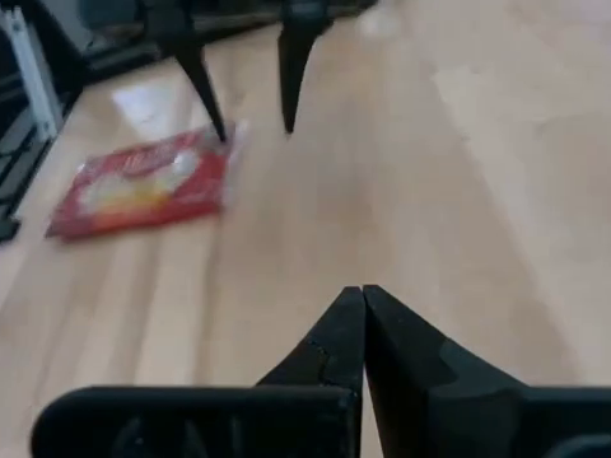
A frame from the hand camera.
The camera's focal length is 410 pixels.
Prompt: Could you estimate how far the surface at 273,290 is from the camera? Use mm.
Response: It's roughly 258 millimeters from the lens.

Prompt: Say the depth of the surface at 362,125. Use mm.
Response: About 336 millimeters from the camera.

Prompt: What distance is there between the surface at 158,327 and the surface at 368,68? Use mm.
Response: Looks like 291 millimeters.

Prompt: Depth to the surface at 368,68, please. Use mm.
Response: Looks like 388 millimeters.

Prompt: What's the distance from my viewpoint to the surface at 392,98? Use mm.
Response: Somewhere near 347 millimeters.

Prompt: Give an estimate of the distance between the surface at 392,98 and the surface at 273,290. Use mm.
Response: About 197 millimeters, straight-line.

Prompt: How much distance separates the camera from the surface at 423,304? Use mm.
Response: The depth is 222 millimeters.

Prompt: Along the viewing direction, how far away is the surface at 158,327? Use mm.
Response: 266 millimeters from the camera.

